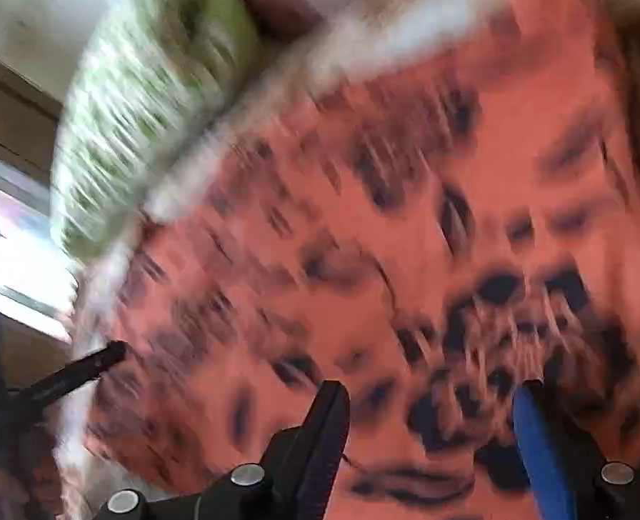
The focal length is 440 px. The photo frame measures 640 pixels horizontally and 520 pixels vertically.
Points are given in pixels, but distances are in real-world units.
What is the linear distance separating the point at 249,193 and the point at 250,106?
0.207m

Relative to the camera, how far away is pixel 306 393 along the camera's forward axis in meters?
0.176

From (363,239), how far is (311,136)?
105 millimetres

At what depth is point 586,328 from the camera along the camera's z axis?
93mm

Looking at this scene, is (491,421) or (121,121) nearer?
(491,421)

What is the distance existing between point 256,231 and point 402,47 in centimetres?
16.8

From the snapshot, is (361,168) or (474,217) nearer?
(474,217)

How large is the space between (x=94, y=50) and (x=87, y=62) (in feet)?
0.096

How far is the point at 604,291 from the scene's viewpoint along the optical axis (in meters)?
0.093

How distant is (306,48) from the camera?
0.438 metres

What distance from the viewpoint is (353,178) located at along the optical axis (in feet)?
0.698

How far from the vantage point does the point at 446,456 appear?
0.363 feet

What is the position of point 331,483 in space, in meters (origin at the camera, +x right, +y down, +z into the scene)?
(0.000, 0.050, 0.089)

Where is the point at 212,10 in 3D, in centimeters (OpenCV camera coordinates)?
(-15.1, -30.5, 47.6)

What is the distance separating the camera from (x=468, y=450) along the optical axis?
0.107 m

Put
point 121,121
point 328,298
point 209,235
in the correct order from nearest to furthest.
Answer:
point 328,298 < point 209,235 < point 121,121

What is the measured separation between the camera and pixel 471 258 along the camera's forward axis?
13.6cm

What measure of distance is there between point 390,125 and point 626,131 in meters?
0.123

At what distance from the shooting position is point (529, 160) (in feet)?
0.414

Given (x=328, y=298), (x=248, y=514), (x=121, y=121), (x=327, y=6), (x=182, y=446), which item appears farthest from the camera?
(x=121, y=121)

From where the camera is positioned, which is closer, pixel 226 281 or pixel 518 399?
pixel 518 399

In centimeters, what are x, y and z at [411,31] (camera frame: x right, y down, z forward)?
(6.0, -17.2, 29.3)

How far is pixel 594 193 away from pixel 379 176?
107 mm
